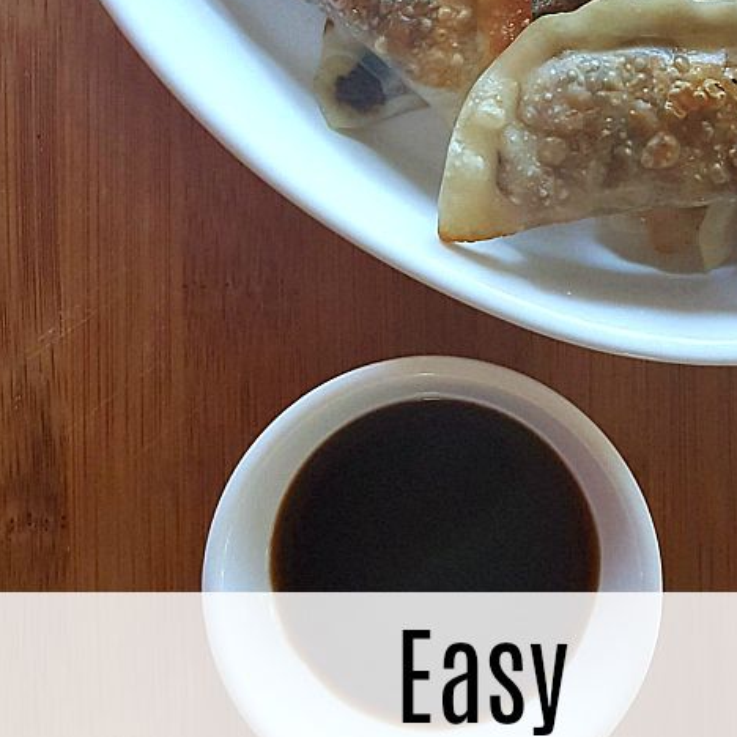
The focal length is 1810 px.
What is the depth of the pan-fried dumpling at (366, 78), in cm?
34.6
